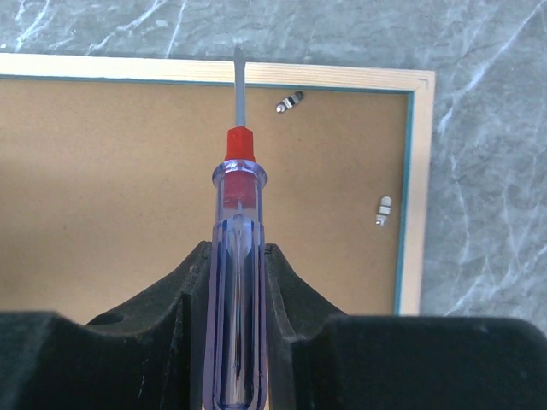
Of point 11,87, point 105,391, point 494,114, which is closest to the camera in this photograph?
point 105,391

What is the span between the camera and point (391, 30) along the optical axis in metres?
0.283

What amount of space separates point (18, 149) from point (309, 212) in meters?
0.230

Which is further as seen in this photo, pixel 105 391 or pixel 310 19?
pixel 310 19

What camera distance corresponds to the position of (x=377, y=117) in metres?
0.288

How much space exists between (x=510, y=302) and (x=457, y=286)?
46 millimetres

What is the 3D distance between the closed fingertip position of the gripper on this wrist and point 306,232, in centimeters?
14.8

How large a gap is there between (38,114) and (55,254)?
0.109 meters

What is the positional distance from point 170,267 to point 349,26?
23.0 centimetres

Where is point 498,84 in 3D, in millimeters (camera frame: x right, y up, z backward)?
(173, 93, -292)

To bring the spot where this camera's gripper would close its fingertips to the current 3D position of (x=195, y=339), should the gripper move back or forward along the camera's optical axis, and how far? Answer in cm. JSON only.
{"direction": "back", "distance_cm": 6.1}

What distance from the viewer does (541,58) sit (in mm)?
292

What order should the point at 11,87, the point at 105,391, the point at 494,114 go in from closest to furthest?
1. the point at 105,391
2. the point at 11,87
3. the point at 494,114

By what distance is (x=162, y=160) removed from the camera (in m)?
0.280

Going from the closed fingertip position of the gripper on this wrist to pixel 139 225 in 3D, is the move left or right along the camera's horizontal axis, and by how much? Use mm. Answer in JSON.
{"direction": "left", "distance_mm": 90}

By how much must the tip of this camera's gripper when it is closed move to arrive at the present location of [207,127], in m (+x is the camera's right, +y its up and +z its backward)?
(-0.037, 0.077, -0.131)

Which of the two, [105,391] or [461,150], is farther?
[461,150]

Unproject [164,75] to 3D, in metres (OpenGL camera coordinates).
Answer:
(-0.082, 0.097, -0.272)

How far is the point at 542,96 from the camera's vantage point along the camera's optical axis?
29.4 cm

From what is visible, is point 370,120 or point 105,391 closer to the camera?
point 105,391

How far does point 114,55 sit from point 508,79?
0.990ft

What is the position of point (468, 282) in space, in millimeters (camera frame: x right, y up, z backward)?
(155, -62, -302)

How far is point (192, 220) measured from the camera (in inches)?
11.22

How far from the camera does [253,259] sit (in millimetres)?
132

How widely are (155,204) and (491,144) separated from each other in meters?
0.265

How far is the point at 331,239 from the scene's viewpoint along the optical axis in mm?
293

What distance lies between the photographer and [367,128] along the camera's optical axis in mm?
288
